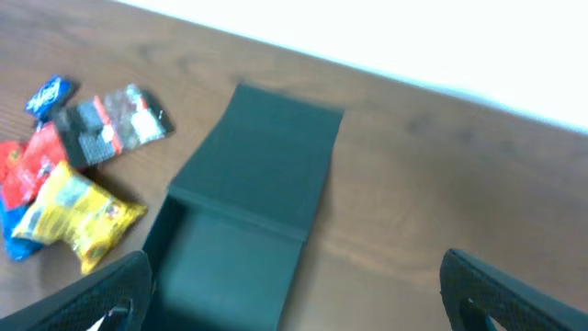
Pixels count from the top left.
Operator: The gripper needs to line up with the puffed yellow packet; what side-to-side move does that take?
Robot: Seen from the wrist camera, the puffed yellow packet is offset from the fingertips by 308 millimeters to the left.
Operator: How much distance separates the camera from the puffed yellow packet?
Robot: Relative to the camera, the puffed yellow packet sits at a depth of 421 millimeters.
